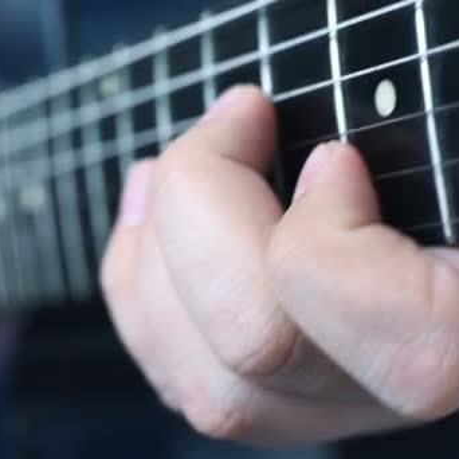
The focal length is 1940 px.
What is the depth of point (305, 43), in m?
0.397
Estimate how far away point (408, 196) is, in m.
0.372
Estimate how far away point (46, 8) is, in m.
0.547
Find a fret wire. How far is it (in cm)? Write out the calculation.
Pixel: (44, 211)
Edges: (47, 87), (50, 294)
Size in the image = sqrt((50 - 47)**2 + (294 - 87)**2) = 207 px
Real size ~ 5.6 cm
Depth = focal length * real size / size in the image = 1940 * 5.6 / 207 = 52.5 cm
